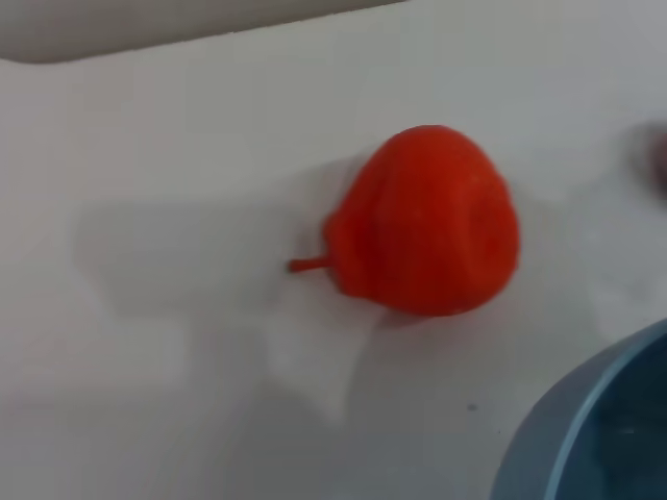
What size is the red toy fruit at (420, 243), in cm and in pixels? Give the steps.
Actual span: about 7.7 cm
Edges: (375, 303), (487, 157)
Span in pixels = sqrt((487 - 375)^2 + (303 - 157)^2) = 184 px
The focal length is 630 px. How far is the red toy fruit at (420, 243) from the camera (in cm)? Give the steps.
Depth = focal length * actual span / span in pixels = 630 * 7.7 / 184 = 26.4 cm
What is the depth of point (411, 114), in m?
0.346
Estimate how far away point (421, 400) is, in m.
0.284
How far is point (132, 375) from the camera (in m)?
0.262
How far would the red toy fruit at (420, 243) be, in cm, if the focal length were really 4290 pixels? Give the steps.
Depth = focal length * actual span / span in pixels = 4290 * 7.7 / 184 = 179.5 cm
